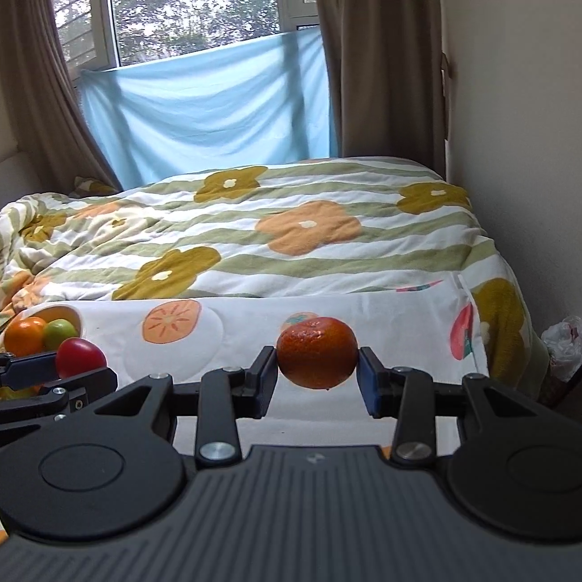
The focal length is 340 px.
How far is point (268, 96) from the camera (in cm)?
141.3
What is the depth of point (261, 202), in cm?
106.4
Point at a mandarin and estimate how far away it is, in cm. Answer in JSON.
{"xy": [317, 352], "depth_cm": 12.7}
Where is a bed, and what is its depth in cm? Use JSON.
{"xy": [264, 250], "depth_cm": 83.0}
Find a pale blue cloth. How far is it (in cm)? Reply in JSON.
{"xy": [211, 107], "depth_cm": 142.3}
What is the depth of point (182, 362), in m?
0.341
